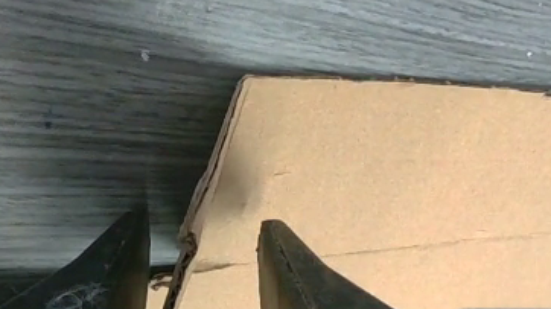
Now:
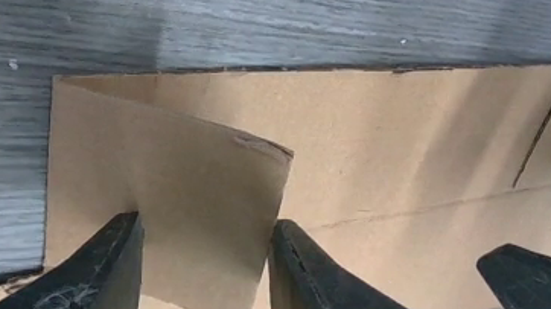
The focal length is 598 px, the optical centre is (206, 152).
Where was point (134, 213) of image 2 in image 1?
moved
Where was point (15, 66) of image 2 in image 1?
[147, 57]
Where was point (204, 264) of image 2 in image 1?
hidden
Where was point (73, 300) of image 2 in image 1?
on the gripper
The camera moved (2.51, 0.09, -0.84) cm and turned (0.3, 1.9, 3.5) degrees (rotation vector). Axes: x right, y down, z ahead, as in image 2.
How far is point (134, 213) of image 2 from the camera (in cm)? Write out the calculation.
Match in image 1: it moved, so can't triangulate
Estimated depth ≈ 14.5 cm
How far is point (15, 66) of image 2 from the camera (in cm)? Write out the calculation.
Match in image 1: (147, 57)
Lens distortion: small
With the camera's turn undone = (147, 57) rotated by (-0.3, -1.9, -3.5) degrees = (121, 64)
Disparity in x = 121 − 15 = 106 px
Pixels from centre = 121 − 206 = -85 px
Depth = (focal length × move right − pixels from centre × move ahead) / disparity = (598 × 2.51 − (-85) × (-0.84)) / 106 = (1500.98 − 71.4) / 106 = 1429.58 / 106 = 13.5 cm
